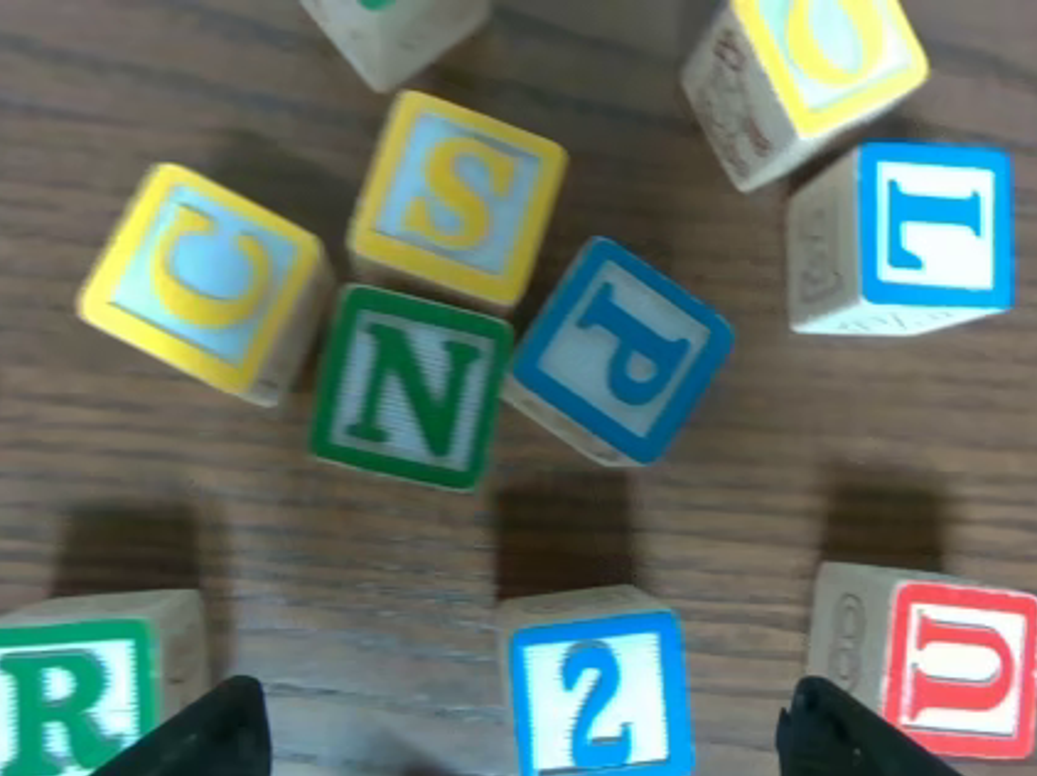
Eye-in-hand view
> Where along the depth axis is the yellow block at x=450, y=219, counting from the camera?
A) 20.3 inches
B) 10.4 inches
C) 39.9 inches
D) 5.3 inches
D
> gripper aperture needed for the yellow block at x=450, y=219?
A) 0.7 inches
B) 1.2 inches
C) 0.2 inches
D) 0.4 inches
B
